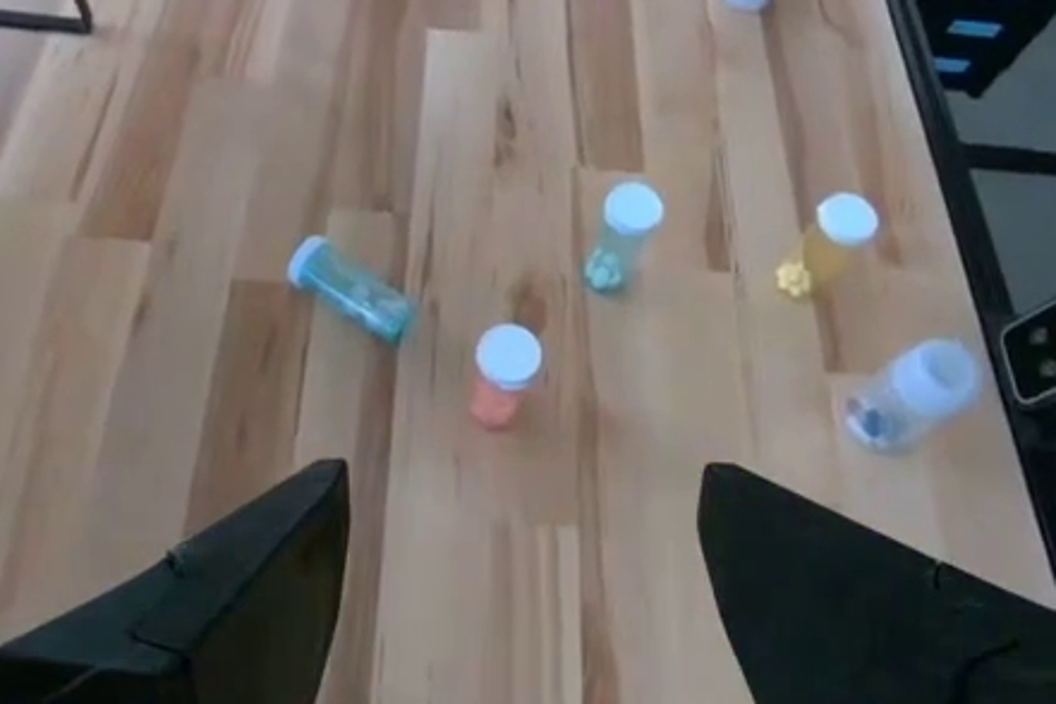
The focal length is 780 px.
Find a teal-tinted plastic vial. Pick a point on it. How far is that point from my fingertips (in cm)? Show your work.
Where the fingertips would meet: at (541, 501), depth ≈ 11.0 cm
Teal-tinted plastic vial: at (355, 290), depth ≈ 38.2 cm
Ahead = object depth - fingertip depth = 38.2 - 11.0 = 27.2 cm
Right of the fingertips ≈ -6.6 cm
Down from the fingertips ≈ -5.6 cm
Total distance = √(ahead² + right² + down²) = √(27.2² + (-6.6)² + (-5.6)²) = 28.5 cm
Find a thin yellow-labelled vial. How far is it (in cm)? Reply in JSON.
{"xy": [844, 228], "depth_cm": 37.1}
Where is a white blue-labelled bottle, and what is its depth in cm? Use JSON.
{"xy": [633, 204], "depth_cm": 36.4}
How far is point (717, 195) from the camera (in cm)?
45.0
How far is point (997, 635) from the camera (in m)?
0.061
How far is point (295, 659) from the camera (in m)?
0.082
